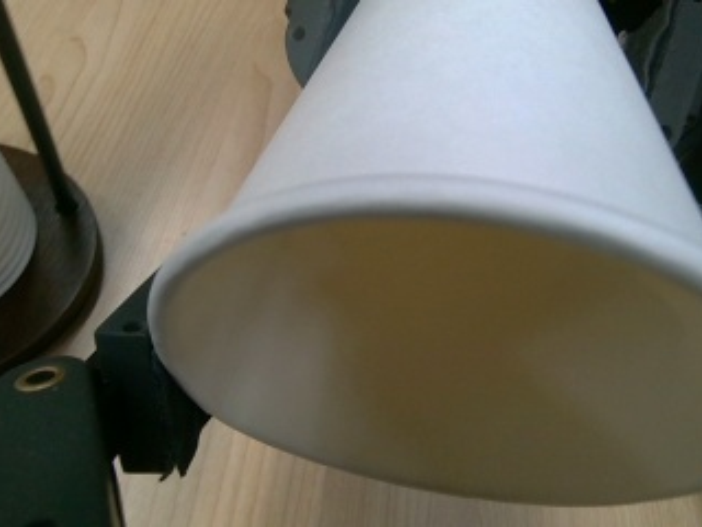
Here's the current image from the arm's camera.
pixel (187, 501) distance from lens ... 16 centimeters
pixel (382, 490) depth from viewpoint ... 18 centimeters
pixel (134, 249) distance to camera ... 21 centimeters
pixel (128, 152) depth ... 23 centimeters
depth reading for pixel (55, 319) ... 17 centimeters
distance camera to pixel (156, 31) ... 27 centimeters
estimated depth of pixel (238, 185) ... 23 centimeters
